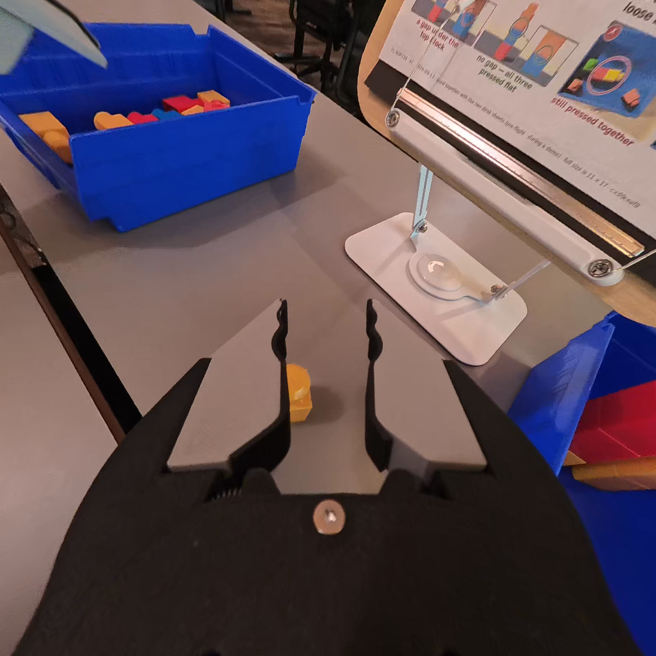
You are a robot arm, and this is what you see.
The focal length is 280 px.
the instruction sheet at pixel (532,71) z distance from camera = 186mm.
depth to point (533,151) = 194mm.
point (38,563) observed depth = 160mm.
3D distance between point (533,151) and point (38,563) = 409mm.
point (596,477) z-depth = 239mm.
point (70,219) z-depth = 292mm.
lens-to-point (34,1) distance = 182mm.
